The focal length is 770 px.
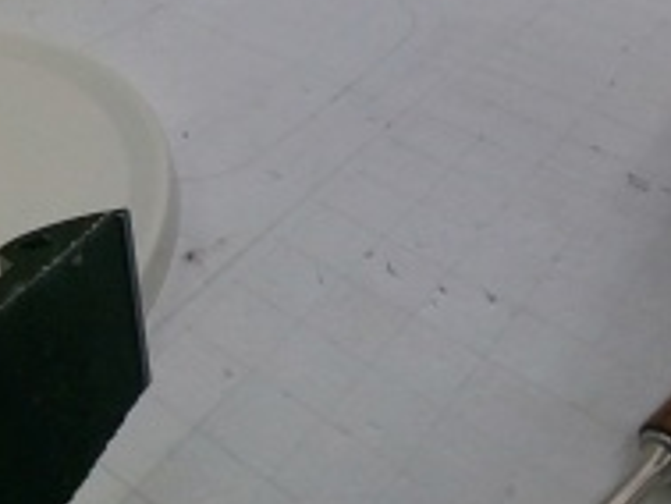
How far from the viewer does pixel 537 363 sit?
8.09 inches

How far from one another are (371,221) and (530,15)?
0.15 meters

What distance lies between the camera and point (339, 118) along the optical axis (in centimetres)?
28.0

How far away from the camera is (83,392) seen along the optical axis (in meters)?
0.09

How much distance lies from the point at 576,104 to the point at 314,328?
140 mm

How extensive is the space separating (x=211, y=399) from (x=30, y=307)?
0.13m

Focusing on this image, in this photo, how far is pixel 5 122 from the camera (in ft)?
0.88

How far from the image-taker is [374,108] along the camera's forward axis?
0.932 feet

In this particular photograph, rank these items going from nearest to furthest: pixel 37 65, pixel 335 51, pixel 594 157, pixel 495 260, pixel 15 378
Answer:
pixel 15 378
pixel 495 260
pixel 594 157
pixel 37 65
pixel 335 51

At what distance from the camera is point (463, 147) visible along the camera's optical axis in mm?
268

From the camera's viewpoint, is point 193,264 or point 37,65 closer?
point 193,264

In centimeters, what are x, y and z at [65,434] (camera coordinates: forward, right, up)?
(8.2, -2.6, -1.8)

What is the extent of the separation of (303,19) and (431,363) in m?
0.18

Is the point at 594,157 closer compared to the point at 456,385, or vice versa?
the point at 456,385

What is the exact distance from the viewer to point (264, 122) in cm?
28.0

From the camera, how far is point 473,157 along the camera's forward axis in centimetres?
26.4

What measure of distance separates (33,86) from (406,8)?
0.15 m

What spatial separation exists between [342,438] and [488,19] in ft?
0.69

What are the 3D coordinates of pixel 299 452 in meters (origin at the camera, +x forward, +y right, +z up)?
(0.191, -0.008, -0.048)

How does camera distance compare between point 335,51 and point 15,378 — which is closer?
point 15,378

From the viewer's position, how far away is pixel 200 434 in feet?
0.64

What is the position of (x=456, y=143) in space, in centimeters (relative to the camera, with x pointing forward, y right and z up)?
(26.9, 4.3, 3.9)

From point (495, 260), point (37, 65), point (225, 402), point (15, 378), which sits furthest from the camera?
point (37, 65)
